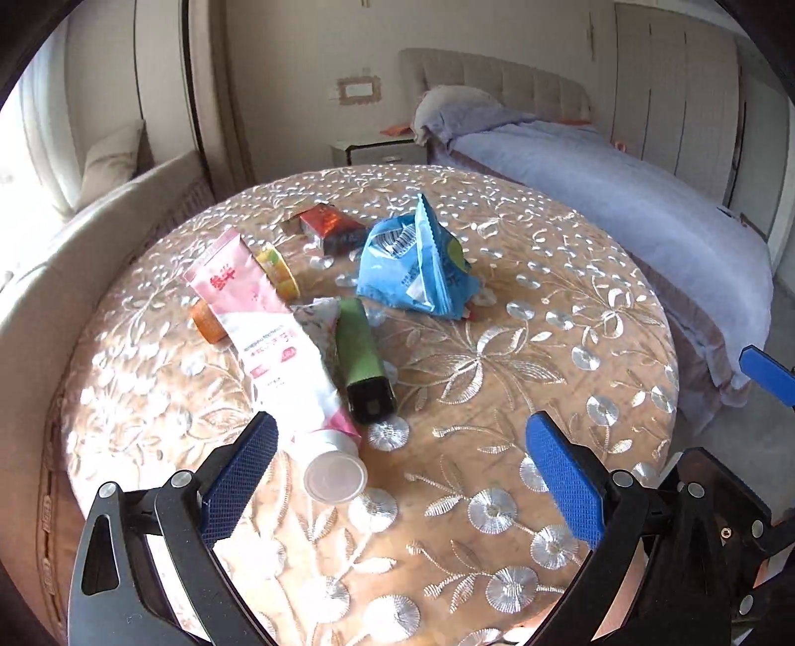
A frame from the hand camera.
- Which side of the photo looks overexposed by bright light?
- The left side is overexposed, where bright light comes in.
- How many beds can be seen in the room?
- There is one bed.
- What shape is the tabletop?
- Round
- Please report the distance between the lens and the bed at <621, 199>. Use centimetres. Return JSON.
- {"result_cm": 68.2}
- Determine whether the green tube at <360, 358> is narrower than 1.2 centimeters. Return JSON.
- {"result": false}
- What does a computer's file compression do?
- It makes files take up less storage space.
